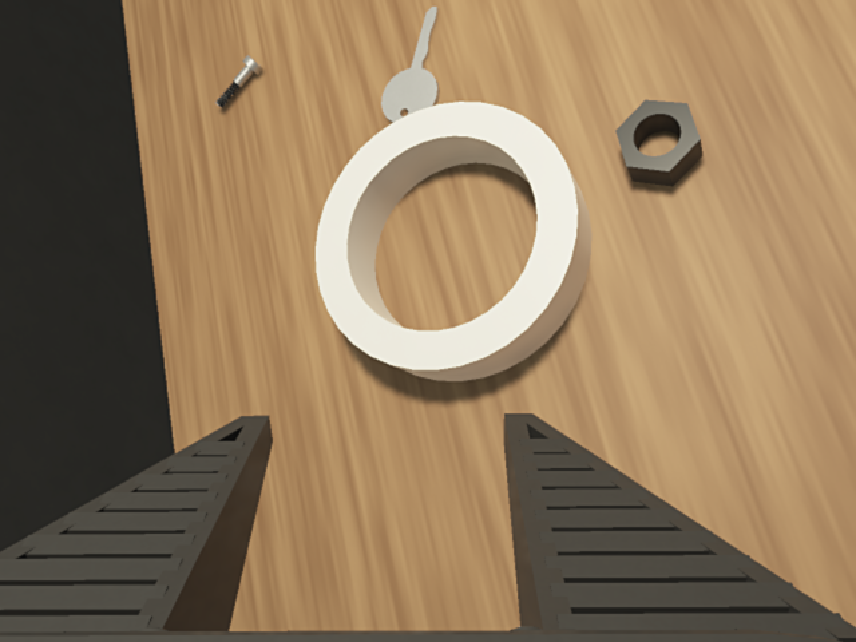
How far apart are the fingertips and the bolt in cm?
=> 28.2 cm
I'm the arm. In my wrist camera, how far is the key above or below where I'm pointing in cm?
=> 1.4 cm up
Need depth of the roll of tape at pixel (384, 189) from the camera. (in cm)
=> 30.2 cm
Does aligning the hand with the nut involve moving right? True or false?
=> True
